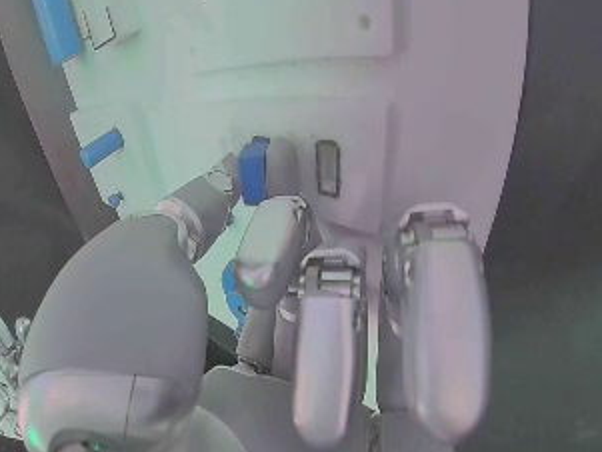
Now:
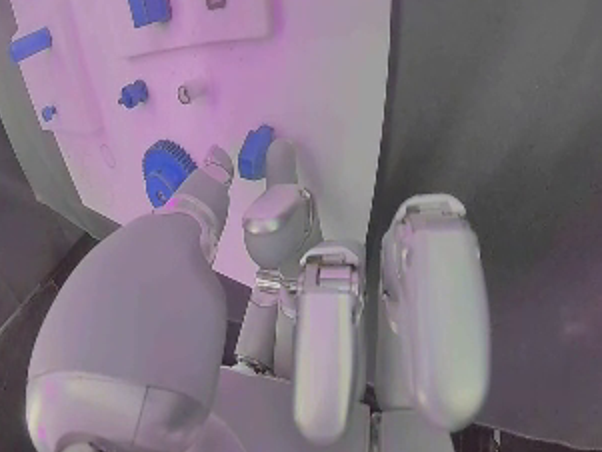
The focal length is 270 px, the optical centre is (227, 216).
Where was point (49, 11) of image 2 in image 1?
[117, 108]
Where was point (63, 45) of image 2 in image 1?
[135, 145]
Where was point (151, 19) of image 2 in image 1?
[261, 196]
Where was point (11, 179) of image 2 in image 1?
[53, 209]
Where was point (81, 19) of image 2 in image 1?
[159, 132]
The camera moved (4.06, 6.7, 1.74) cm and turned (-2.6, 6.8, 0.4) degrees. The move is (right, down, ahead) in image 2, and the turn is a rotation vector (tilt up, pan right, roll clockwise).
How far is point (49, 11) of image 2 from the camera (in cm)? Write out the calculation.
Same point in image 1: (117, 108)
Lens distortion: too large to triangulate
Depth by eye ~ 18.4 cm
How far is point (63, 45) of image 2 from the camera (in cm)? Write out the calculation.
Same point in image 1: (135, 145)
Lens distortion: too large to triangulate
Depth by eye ~ 19.4 cm
